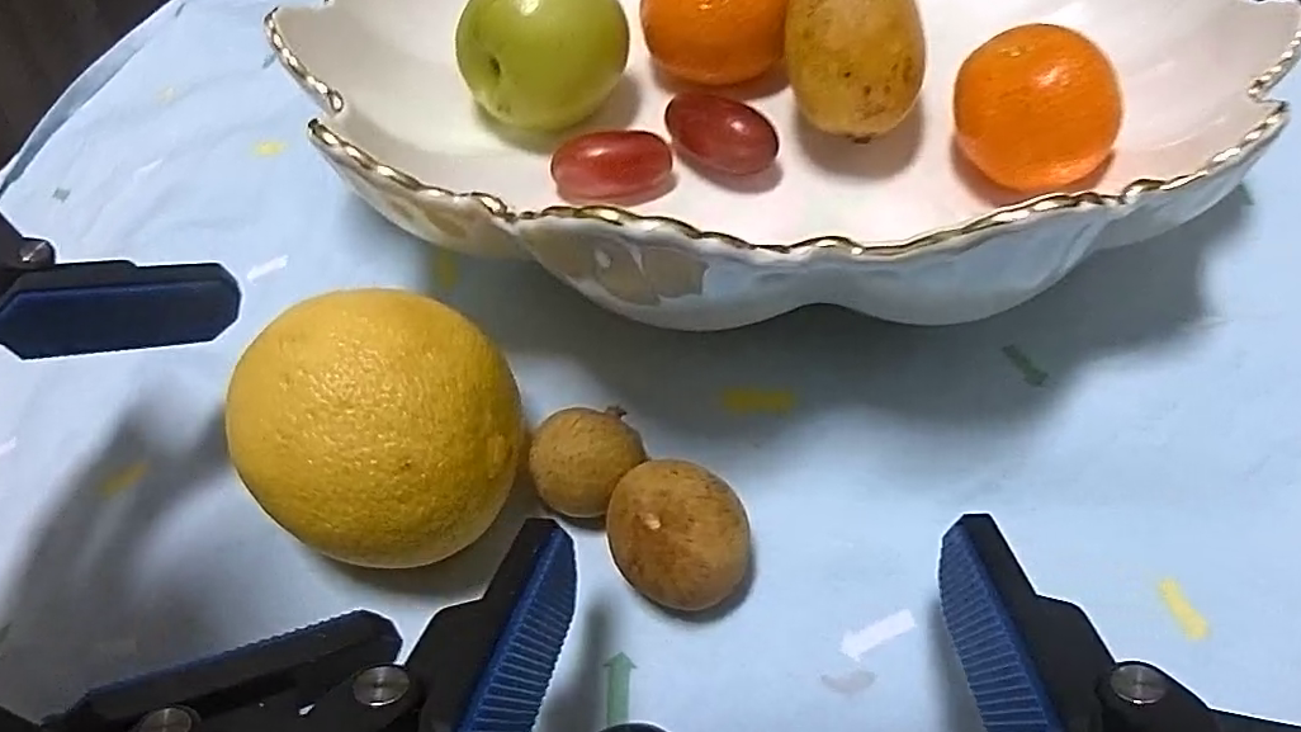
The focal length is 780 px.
Towing the green apple and the yellow fruit at 374,428 away from the lens together, is the green apple the trailing one?
=> no
In a nearest-first ordering of the yellow fruit at 374,428 and the green apple by distance from the camera, would placing the green apple second be correct or wrong?
=> correct
If you average the pixel positions of the small brown round fruit at 677,525 and the yellow fruit at 374,428, is the result to the left or right of the small brown round fruit at 677,525?
=> left
If a lid made to fit the small brown round fruit at 677,525 were put over the yellow fruit at 374,428, would it be too small?
=> yes
